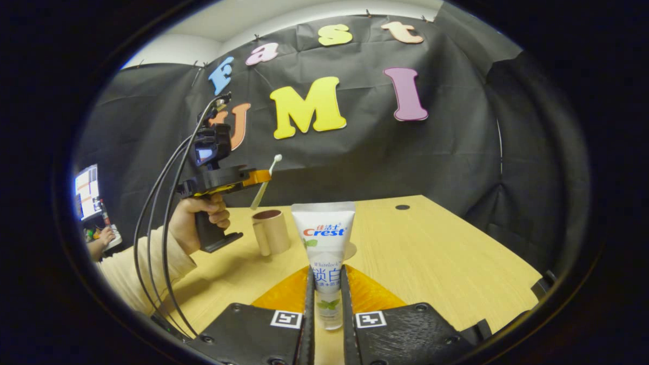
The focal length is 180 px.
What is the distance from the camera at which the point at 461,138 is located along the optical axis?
52.7 cm

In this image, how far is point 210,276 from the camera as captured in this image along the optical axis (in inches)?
9.31

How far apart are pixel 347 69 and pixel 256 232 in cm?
84.0

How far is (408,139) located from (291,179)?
0.538 meters

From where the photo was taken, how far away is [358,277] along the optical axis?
0.367ft

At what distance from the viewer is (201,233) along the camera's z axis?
0.652 feet

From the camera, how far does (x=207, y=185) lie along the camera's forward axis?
174 millimetres

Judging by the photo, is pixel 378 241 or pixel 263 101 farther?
pixel 263 101

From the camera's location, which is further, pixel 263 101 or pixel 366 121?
pixel 263 101

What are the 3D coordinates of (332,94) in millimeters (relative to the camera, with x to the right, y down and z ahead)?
(31, -452, 692)

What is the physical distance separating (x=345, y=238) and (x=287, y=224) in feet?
1.425

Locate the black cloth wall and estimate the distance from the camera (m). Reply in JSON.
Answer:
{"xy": [449, 153], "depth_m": 0.565}

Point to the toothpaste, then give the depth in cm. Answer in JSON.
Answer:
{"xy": [322, 245], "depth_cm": 11.8}

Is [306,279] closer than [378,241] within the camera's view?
Yes

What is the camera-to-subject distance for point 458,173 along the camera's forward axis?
1.831 ft

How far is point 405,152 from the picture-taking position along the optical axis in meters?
0.636

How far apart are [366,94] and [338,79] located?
6.51 inches

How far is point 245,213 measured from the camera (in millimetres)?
693

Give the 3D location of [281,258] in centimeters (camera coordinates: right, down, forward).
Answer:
(-9.0, 17.6, 31.8)

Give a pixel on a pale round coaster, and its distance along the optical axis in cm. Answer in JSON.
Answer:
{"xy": [350, 252], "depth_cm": 31.9}

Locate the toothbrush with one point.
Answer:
(259, 196)
